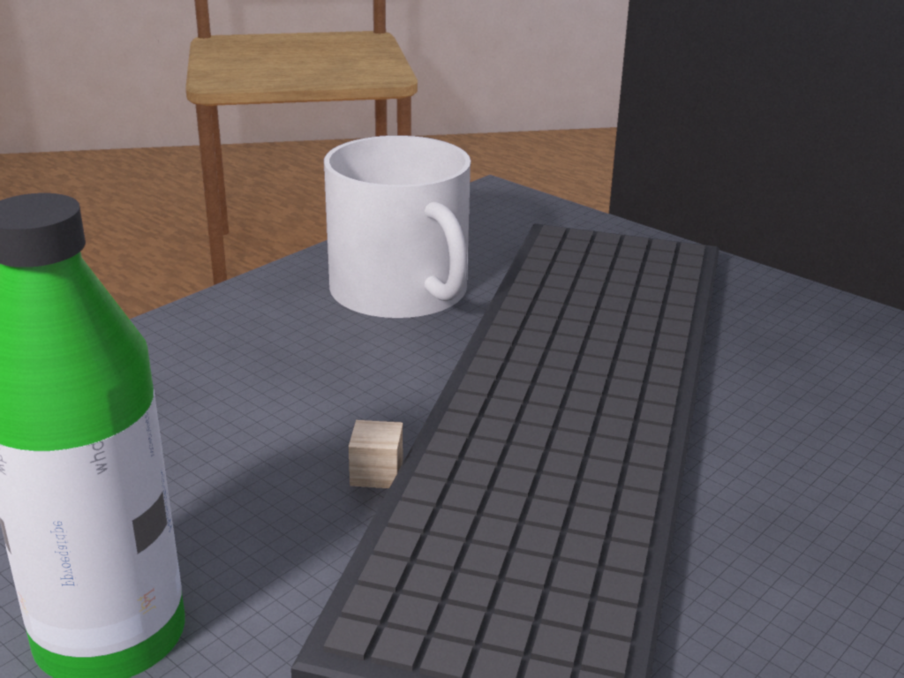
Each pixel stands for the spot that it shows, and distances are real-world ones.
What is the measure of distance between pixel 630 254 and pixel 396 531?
0.32 meters

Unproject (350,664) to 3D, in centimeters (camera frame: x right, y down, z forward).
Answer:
(-3.8, 12.1, 40.5)

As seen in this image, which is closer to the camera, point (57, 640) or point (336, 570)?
point (57, 640)

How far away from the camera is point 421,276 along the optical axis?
2.167ft

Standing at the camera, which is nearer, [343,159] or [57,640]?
[57,640]

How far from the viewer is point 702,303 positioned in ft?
2.18

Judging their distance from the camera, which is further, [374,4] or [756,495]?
[374,4]

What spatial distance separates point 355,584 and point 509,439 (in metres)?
0.12

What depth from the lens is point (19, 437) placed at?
35.7 cm

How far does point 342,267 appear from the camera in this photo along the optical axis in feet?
2.20

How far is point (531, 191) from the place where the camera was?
858 millimetres

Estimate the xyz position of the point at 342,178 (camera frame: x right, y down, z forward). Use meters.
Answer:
(-0.064, -0.094, 0.639)

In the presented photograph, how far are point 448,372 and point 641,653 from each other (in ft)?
0.78

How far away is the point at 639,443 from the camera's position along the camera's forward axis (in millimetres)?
531

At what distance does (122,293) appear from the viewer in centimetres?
228.9

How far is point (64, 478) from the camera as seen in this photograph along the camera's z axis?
36.5cm

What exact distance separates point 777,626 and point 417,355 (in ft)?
0.87

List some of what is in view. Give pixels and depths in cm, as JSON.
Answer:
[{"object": "bottle", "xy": [79, 457], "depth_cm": 36.3}, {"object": "block", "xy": [375, 453], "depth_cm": 51.2}]
